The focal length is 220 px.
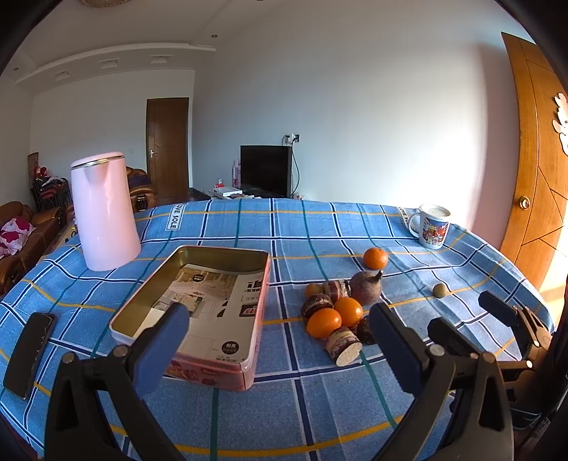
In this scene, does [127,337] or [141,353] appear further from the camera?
[127,337]

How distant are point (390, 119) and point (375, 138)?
0.571 ft

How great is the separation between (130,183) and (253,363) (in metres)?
3.656

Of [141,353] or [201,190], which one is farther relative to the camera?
[201,190]

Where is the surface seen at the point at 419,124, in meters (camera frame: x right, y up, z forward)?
(0.828, 0.694, 0.930)

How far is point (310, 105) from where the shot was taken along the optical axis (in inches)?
59.28

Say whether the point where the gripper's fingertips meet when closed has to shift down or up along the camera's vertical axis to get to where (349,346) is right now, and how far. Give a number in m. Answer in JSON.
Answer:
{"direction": "down", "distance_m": 0.065}

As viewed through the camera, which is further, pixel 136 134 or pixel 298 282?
pixel 136 134

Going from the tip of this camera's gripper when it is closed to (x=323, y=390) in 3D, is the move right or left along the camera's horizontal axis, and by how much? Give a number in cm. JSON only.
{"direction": "right", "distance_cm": 4.3}

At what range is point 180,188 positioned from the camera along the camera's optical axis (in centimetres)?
414.6

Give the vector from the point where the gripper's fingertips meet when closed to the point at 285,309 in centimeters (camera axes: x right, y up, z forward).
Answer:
(1.0, -5.2, 14.3)

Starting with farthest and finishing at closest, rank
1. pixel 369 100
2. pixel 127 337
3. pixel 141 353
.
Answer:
1. pixel 369 100
2. pixel 127 337
3. pixel 141 353

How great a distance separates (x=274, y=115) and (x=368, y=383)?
2.183 meters

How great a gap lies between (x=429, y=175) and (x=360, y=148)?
51.0 centimetres

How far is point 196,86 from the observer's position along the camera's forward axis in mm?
3191

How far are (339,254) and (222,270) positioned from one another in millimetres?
226

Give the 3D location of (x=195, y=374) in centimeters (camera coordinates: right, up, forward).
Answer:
(-7.2, -11.6, 15.6)

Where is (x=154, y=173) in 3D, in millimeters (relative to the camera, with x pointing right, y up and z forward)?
(-2445, 1378, 3648)

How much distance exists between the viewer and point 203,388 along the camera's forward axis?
161 millimetres

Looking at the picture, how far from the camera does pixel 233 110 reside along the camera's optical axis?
94.26 inches

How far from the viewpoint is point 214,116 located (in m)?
2.854

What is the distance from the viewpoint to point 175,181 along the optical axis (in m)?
4.027

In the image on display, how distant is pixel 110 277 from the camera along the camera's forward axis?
299 millimetres

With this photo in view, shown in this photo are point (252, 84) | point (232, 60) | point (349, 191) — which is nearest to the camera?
point (349, 191)

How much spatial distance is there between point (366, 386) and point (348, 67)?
68.37 inches

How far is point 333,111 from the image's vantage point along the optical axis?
1.362 m

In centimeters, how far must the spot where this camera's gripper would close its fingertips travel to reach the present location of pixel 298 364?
11.1
